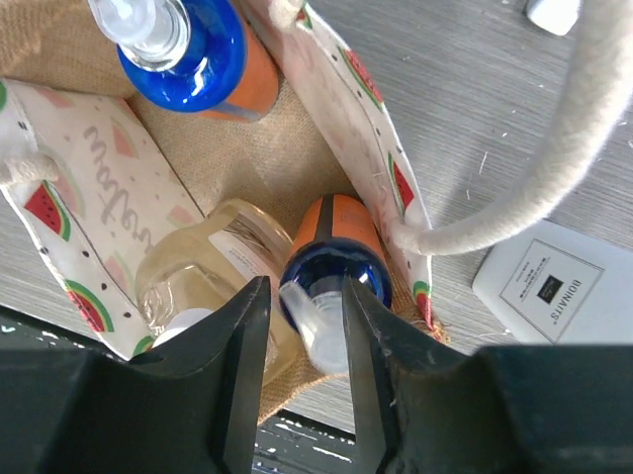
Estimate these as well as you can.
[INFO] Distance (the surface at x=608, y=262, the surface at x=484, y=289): 109 millimetres
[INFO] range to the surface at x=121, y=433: 39 millimetres
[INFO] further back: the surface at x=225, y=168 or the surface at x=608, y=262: the surface at x=225, y=168
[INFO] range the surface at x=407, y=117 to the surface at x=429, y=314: 177 millimetres
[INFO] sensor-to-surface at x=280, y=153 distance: 307 millimetres
